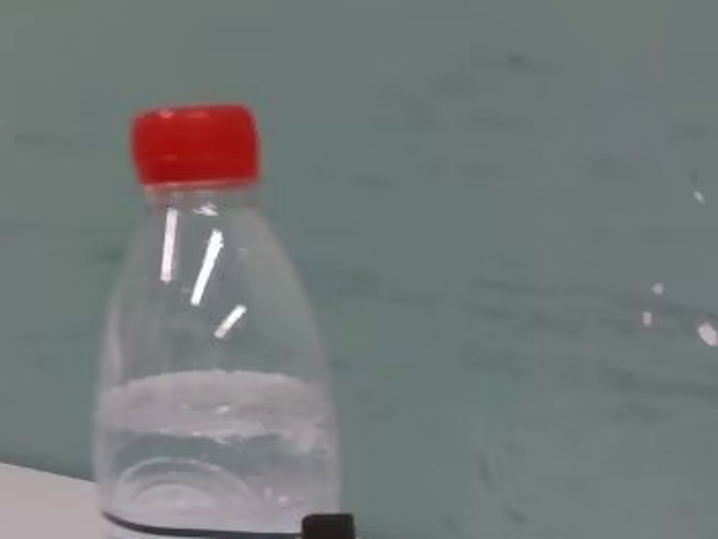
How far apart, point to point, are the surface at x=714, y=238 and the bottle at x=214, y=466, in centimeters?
30.5 cm
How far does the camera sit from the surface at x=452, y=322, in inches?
23.7 in
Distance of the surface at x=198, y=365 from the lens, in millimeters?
296 mm
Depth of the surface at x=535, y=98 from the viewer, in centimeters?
56.2 cm
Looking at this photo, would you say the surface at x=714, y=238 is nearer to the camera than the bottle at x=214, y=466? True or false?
false
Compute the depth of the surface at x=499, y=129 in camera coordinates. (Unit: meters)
0.574 m
